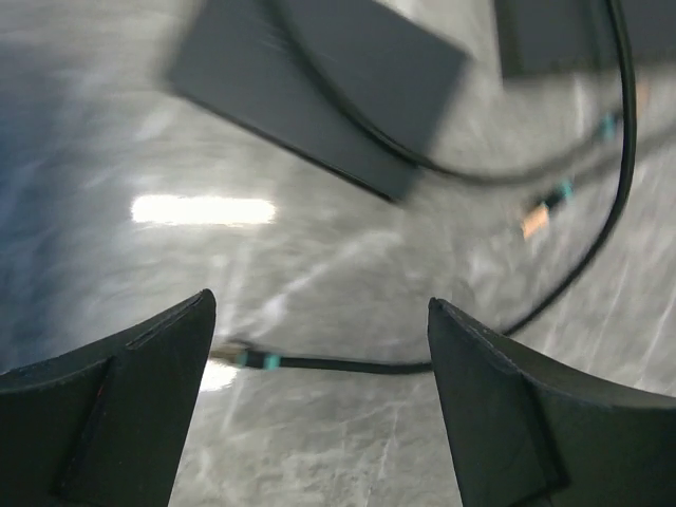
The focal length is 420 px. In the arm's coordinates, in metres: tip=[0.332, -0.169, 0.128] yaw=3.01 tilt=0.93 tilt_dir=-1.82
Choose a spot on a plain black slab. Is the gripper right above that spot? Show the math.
Plain black slab: pixel (233, 66)
Where the gripper would land: (301, 290)
Error right in the picture ≈ -0.041 m
Error up in the picture ≈ 0.128 m
Picture right, in the arm's axes = (cos(yaw), sin(yaw)) = (cos(3.01), sin(3.01)) = (-0.991, 0.131)
Picture up, in the arm's axes = (-sin(yaw), cos(yaw)) = (-0.131, -0.991)
Move = error right * picture right + error up * picture up = -0.041 * (-0.991, 0.131) + 0.128 * (-0.131, -0.991) = (0.024, -0.132) m
Goal = tip + move = (0.332, -0.169) + (0.024, -0.132) = (0.356, -0.301) m
Length of the move = sqrt(0.024^2 + (-0.132)^2) = 0.134 m
Lined up (within 0.02 m)? 0.134 >= 0.02, so no
